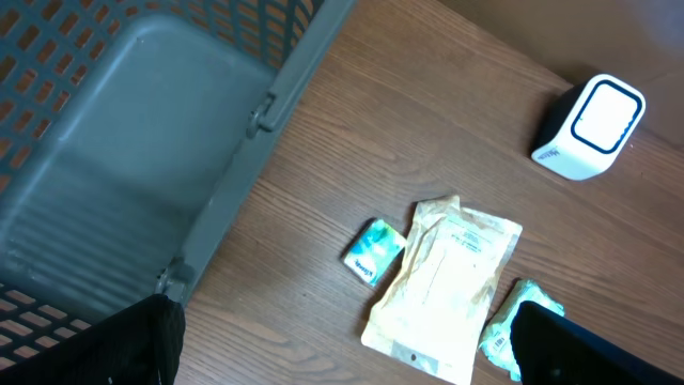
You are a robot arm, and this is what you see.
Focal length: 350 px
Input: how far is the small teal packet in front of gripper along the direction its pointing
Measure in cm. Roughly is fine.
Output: around 30 cm
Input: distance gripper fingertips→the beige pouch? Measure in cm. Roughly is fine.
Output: around 38 cm
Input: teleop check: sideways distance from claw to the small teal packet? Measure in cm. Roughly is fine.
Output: right 4 cm
